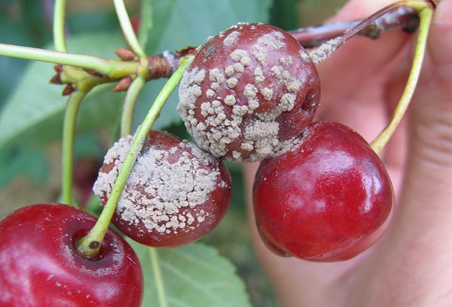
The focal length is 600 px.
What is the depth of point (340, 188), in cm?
9.1
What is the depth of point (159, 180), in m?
0.090
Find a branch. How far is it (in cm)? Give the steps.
Location: (370, 31)
Opposite edges: (294, 37), (418, 17)
Apparent size = sqrt((418 - 294)^2 + (37 - 17)^2) = 126 px
Real size ≈ 2.3 cm
Depth = focal length * real size / apparent size = 600 * 2.3 / 126 = 11.0 cm
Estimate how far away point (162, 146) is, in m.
0.092
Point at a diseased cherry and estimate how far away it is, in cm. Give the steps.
Location: (249, 92)
Opposite edges: (195, 141), (300, 46)
Apparent size = sqrt((300 - 195)^2 + (141 - 46)^2) = 142 px
Real size ≈ 2.1 cm
Depth = focal length * real size / apparent size = 600 * 2.1 / 142 = 8.9 cm
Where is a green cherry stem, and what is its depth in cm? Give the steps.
Location: (126, 169)
Opposite edges: (85, 255), (183, 58)
Apparent size = sqrt((183 - 85)^2 + (255 - 58)^2) = 220 px
Real size ≈ 3.1 cm
Depth = focal length * real size / apparent size = 600 * 3.1 / 220 = 8.5 cm
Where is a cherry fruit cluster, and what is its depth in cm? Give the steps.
Location: (291, 147)
Opposite edges: (209, 39), (361, 251)
Apparent size = sqrt((361 - 209)^2 + (251 - 39)^2) = 261 px
Real size ≈ 3.9 cm
Depth = focal length * real size / apparent size = 600 * 3.9 / 261 = 9.0 cm
